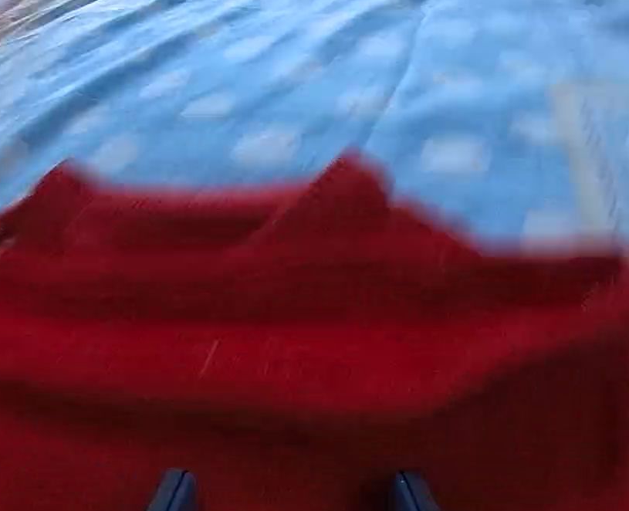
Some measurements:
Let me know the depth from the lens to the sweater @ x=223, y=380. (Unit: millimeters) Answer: Roughly 136 mm
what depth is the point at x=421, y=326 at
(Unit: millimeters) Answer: Roughly 149 mm
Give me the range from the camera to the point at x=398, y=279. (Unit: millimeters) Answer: Roughly 156 mm
